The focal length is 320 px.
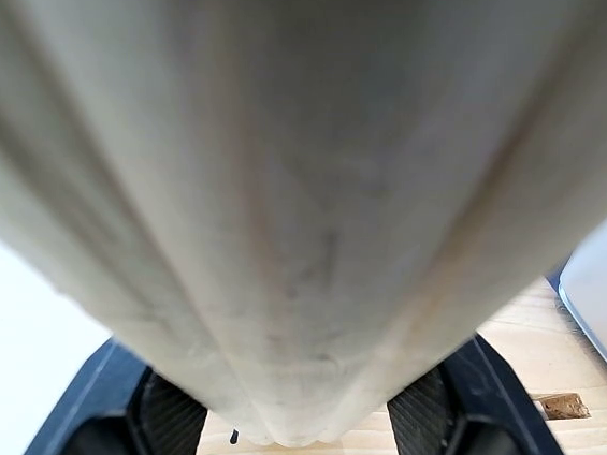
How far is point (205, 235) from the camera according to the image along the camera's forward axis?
0.239 feet

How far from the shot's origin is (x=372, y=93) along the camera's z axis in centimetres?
6.5

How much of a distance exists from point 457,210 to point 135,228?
0.232ft

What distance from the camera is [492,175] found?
70 millimetres

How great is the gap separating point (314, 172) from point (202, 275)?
0.113 ft

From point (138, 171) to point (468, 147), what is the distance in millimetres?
71

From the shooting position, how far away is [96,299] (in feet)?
0.25

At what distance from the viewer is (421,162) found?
6.9 cm

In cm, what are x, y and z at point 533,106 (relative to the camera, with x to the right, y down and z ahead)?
(4.6, -2.4, 6.6)

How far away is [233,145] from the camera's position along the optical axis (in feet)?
0.23

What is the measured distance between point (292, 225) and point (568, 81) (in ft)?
0.21

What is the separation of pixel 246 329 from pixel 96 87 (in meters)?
0.06

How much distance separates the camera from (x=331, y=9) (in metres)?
0.06

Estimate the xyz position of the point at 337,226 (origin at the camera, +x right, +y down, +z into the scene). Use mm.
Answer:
(8, 0, 72)

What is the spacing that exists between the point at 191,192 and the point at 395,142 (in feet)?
0.15

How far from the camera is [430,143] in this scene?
2.67 inches

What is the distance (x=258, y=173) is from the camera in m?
0.07

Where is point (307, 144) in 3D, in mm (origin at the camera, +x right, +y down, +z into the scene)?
(1, -18, 69)
